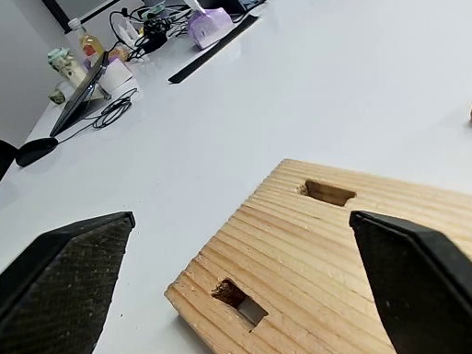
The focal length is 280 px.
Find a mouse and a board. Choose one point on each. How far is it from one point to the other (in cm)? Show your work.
Mouse: pixel (33, 150), depth ≈ 68.1 cm
Board: pixel (274, 292), depth ≈ 14.8 cm
Offset in the image plane ≈ 53.6 cm
Depth offset = 68.1 - 14.8 = 53.3 cm
Total distance = sqrt(offset in the image plane^2 + depth offset^2) = sqrt(53.6^2 + 53.3^2) = 75.6 cm
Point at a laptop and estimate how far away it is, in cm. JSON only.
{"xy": [237, 3], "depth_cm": 76.1}
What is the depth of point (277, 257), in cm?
16.3
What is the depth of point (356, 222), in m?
0.093
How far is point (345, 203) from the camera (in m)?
0.171
